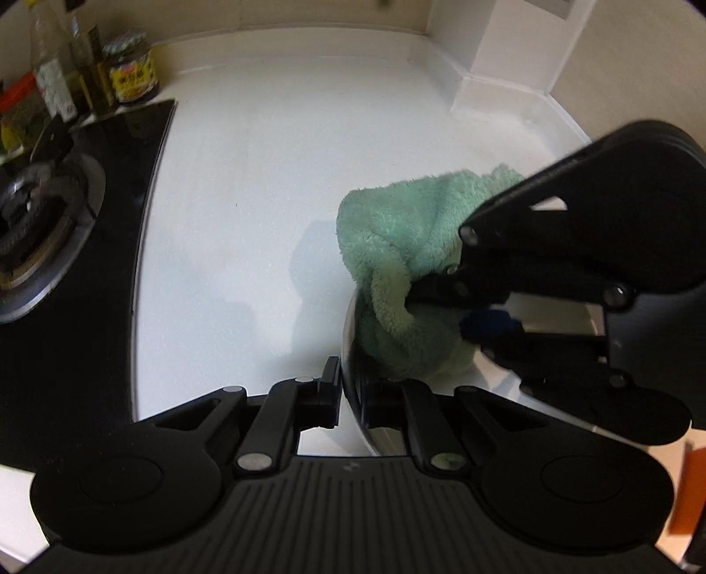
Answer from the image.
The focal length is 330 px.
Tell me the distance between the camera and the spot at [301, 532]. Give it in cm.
Approx. 4.2 cm.

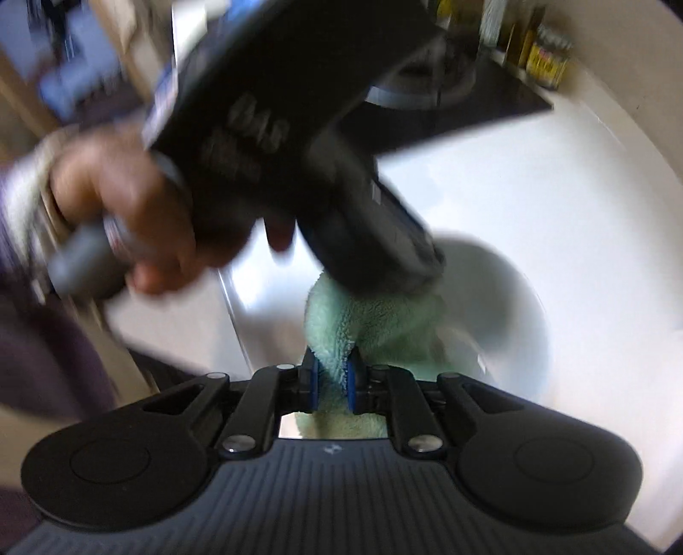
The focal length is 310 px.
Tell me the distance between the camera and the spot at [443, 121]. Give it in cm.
Approx. 35.3 cm.

